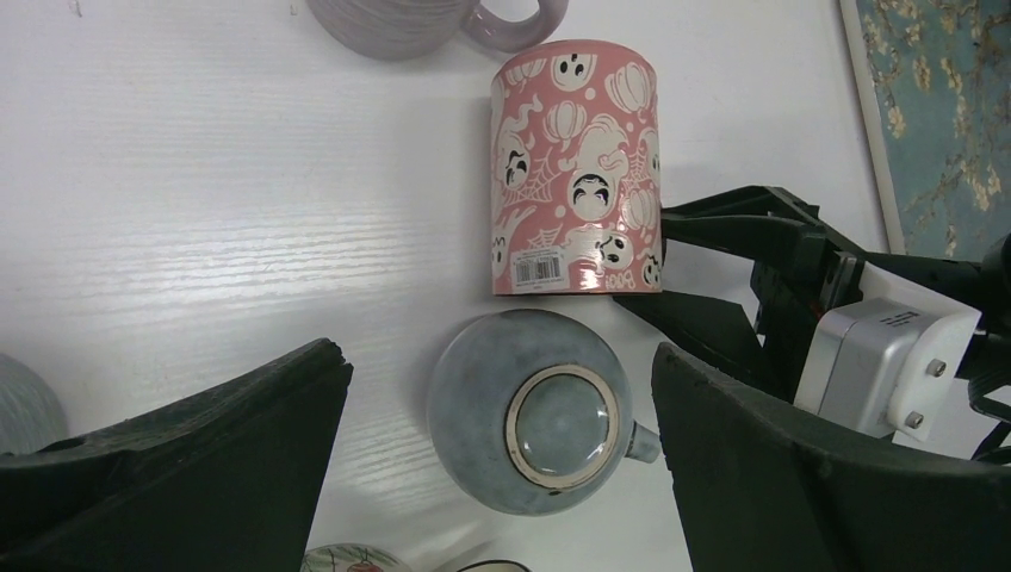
**Question:** A robot computes the horizontal offset from the pink ghost-print mug seen at (574, 89) to the lavender mug seen at (388, 29) in image pixels, with x increasing rightward. Is that offset negative or positive?
**Answer:** negative

**Question:** If the lavender mug seen at (388, 29) tows the pink ghost-print mug seen at (574, 89) behind it, which way is the pair heading in the image, left or right?
**Answer:** left

